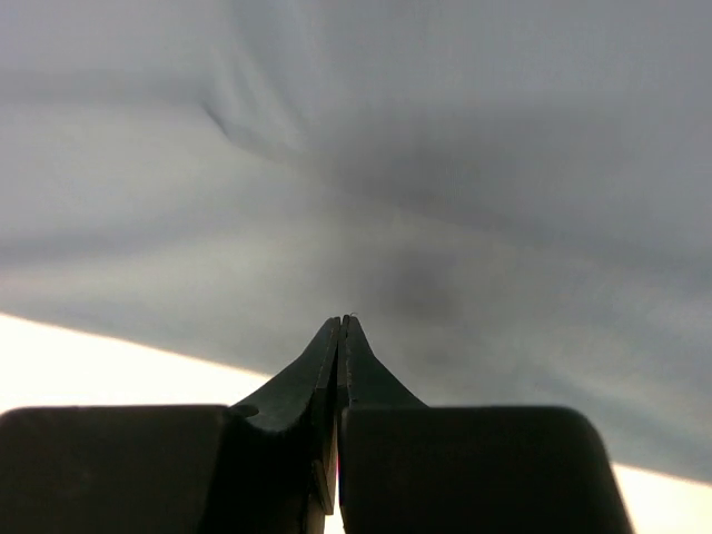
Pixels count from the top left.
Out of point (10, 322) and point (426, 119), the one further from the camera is point (10, 322).
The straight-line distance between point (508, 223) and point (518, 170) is 17 mm.
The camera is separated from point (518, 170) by 138 mm.
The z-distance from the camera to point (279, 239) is 179 mm.
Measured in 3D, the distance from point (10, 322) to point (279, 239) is 216 mm.
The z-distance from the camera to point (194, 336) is 219 mm.
